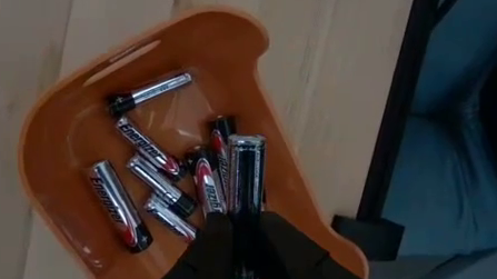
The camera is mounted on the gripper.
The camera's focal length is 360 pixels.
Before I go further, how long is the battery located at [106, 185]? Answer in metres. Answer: 0.048 m
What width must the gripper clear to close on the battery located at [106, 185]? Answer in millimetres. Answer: 13 mm
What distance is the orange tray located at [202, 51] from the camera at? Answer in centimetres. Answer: 16.5 cm
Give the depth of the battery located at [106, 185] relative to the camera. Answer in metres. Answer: 0.169 m
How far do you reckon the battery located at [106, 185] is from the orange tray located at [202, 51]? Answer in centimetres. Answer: 7.7 cm
